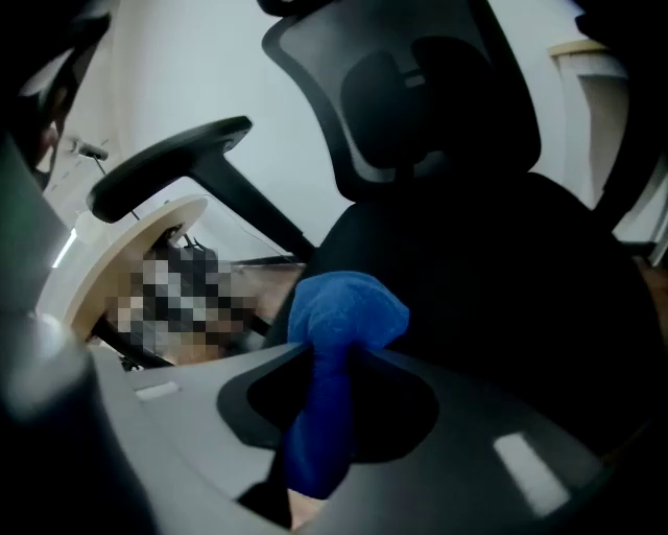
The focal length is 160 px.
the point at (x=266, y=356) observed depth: 69 millimeters
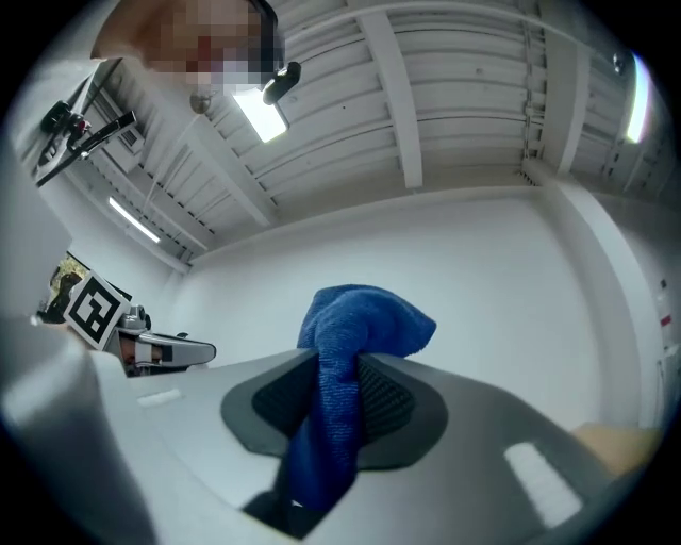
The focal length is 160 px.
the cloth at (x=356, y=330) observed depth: 103 millimeters
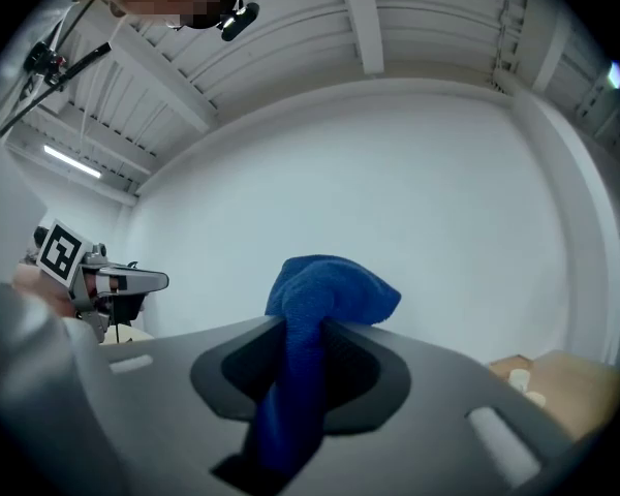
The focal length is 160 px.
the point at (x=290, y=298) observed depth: 107 millimeters
